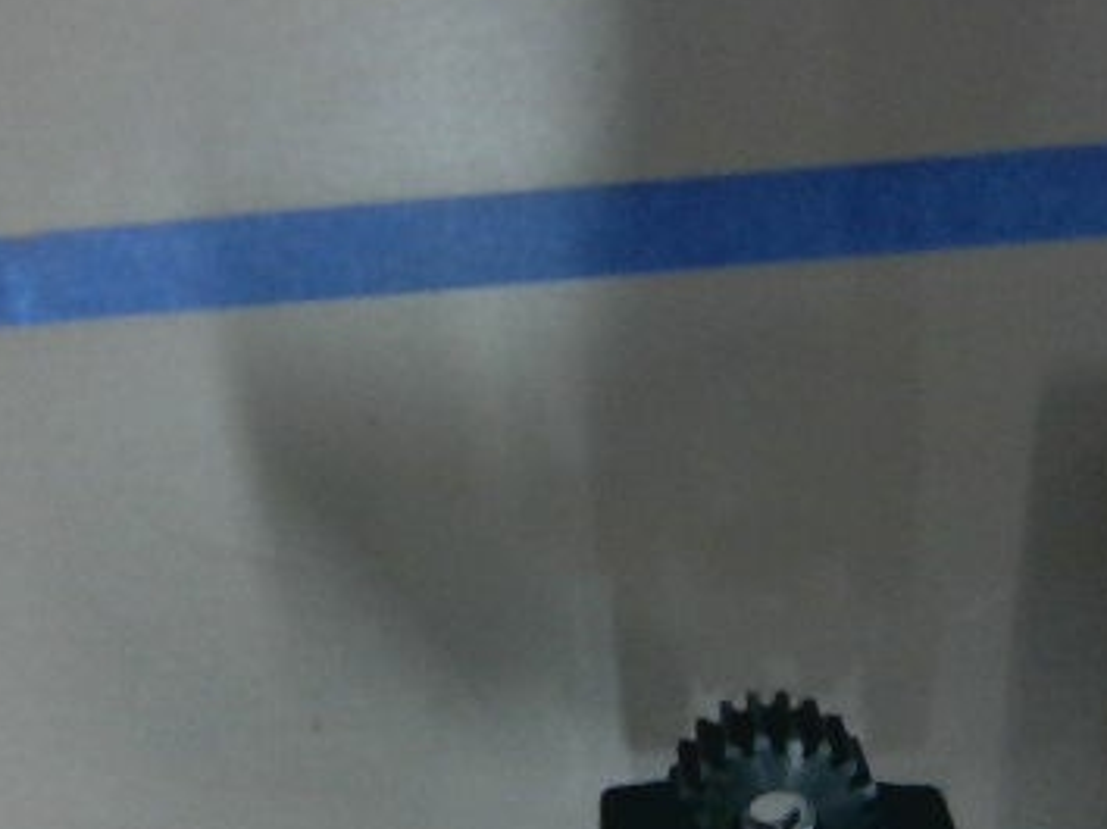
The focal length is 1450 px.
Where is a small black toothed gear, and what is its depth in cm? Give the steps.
Pixel: (780, 796)
Opposite edges: (684, 819), (877, 799)
Size in pixels = √((877 - 684)² + (819 - 799)²) = 194 px
Actual size ≈ 2.0 cm
Depth = focal length × actual size / size in pixels = 1450 × 2.0 / 194 = 14.9 cm
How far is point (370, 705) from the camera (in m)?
0.170
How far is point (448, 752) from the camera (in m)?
0.171
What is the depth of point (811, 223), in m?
0.152
